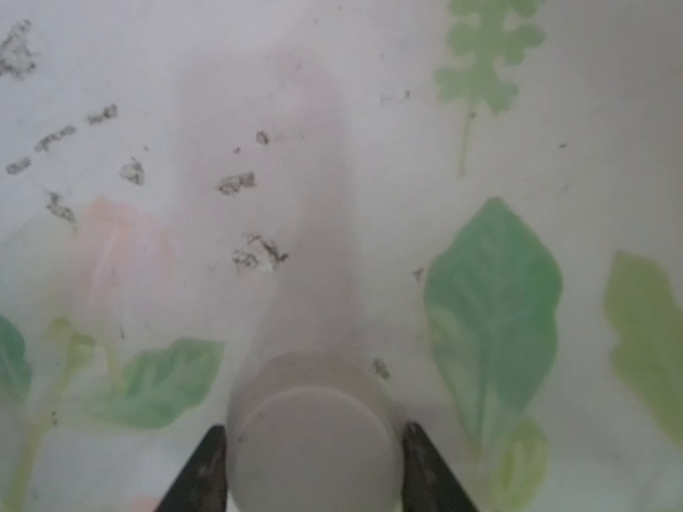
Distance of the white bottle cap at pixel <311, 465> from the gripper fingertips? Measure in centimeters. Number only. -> 1
